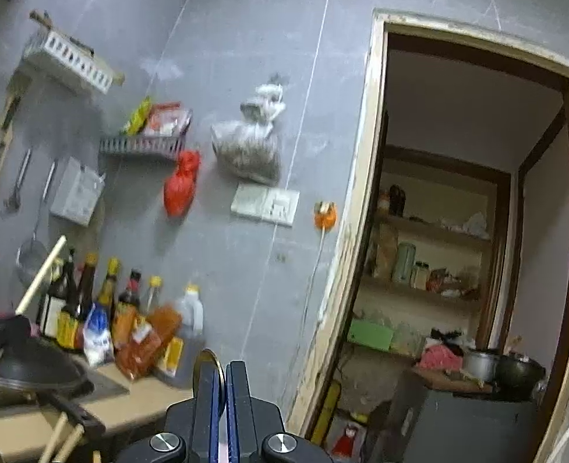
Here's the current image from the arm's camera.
In the depth comparison of pixel x=359, y=407 and pixel x=363, y=448, the closer one is pixel x=363, y=448.
The range from the camera to pixel x=249, y=347 is 0.85 m.
Between pixel x=332, y=435 and pixel x=377, y=6, the one more in the foreground is pixel x=377, y=6.
Pixel x=396, y=357 sits 1.95 m from the camera.
From the viewpoint of this photo, pixel x=184, y=210 is 0.99 m away.
From pixel x=249, y=347 to pixel x=377, y=6 it is 1.14 m.
Taking depth into account, pixel x=184, y=210 and pixel x=332, y=435 are 1.50 m apart.
